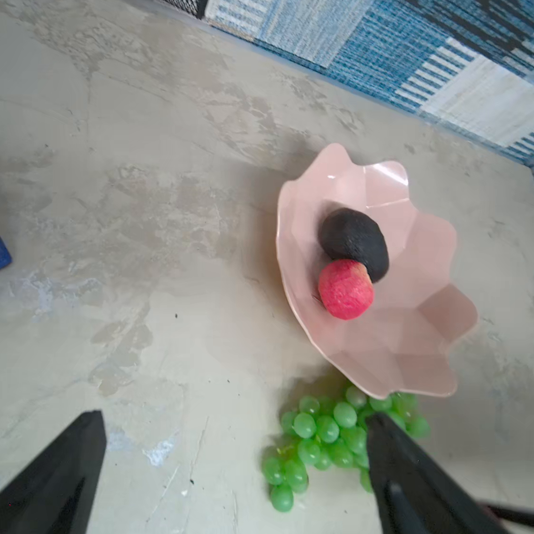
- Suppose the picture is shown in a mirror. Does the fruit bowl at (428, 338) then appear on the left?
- yes
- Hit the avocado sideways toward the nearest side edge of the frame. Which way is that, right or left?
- right
